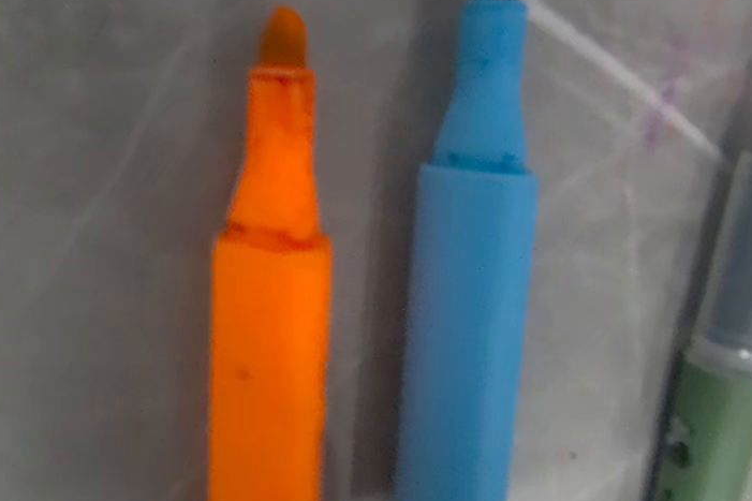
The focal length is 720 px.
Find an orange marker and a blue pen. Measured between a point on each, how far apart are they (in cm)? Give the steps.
Orange marker: at (273, 256), depth: about 8.5 cm
Blue pen: at (480, 193), depth: about 8.8 cm
Gap in the image plane: about 2.6 cm
Depth gap = 8.8 - 8.5 = 0.3 cm
Total distance = sqrt(gap in the image plane^2 + depth gap^2) = sqrt(2.6^2 + 0.3^2) = 2.6 cm
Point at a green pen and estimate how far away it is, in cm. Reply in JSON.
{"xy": [723, 381], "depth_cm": 11.4}
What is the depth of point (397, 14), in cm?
9.6
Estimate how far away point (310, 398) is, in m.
0.09
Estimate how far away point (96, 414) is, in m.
0.10
